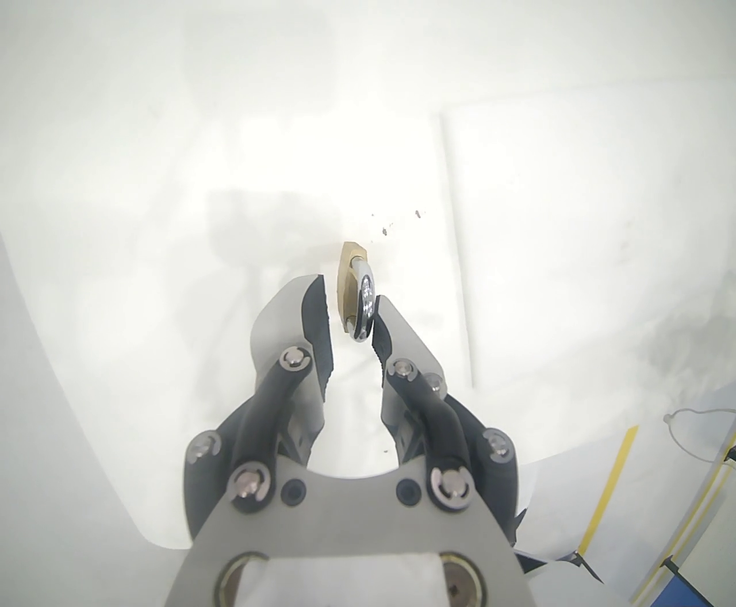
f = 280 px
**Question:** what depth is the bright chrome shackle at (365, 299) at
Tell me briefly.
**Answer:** Looks like 11.0 cm.

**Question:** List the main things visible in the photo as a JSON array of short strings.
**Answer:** ["robot gripper", "padlock", "white surface", "small dark specks", "yellow strips", "thin pale loop", "blue patch"]

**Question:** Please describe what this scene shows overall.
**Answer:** A two-fingered robot gripper reaches over a bright white surface, with a small brass-coloured padlock between its open fingers. A few tiny dark specks lie on the surface nearby. Yellow strips and a patch of blue can be seen in the lower right corner.

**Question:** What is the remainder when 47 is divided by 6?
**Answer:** 5

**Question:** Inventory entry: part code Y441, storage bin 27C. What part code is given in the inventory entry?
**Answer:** Y441

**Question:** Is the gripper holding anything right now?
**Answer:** It doesn't appear to be gripping anything; its fingers are open around a padlock.

